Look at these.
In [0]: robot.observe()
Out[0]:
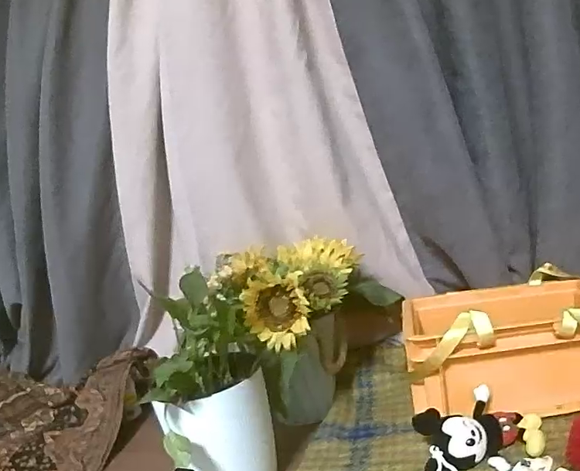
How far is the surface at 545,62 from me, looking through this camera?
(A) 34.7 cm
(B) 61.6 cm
(B)
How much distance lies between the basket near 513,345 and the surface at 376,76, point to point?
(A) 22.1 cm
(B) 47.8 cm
(B)
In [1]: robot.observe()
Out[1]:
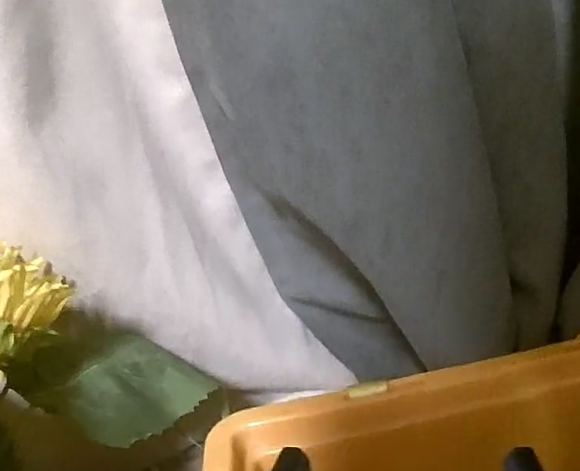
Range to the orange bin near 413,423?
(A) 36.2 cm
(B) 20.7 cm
(B)
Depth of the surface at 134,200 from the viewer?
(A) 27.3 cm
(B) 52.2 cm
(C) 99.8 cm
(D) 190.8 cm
(A)
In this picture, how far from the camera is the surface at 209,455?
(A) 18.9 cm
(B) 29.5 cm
(A)
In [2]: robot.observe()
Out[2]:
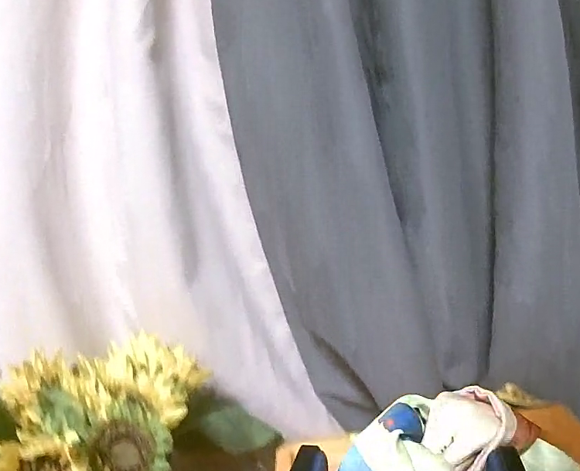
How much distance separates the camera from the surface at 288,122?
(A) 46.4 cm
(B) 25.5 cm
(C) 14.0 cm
(A)
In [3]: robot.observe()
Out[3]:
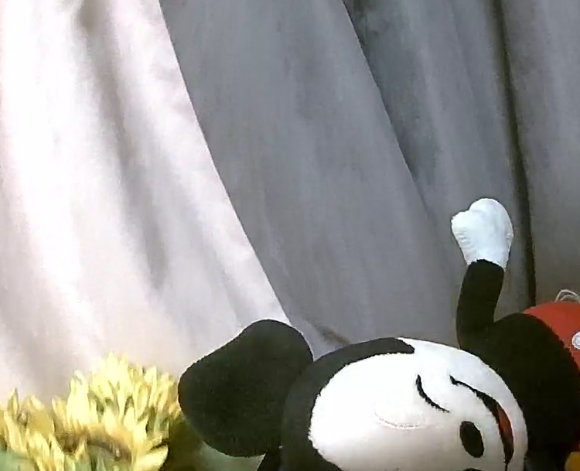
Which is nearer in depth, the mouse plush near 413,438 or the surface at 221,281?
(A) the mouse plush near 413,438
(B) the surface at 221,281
(A)
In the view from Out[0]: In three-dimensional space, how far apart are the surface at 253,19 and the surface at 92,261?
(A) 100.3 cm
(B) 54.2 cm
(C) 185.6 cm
(B)
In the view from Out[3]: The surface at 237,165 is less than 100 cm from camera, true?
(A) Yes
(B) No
(A)
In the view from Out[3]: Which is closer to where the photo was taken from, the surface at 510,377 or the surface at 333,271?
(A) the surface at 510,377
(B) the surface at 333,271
(A)
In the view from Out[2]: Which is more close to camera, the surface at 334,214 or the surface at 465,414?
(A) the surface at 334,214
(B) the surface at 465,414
(B)
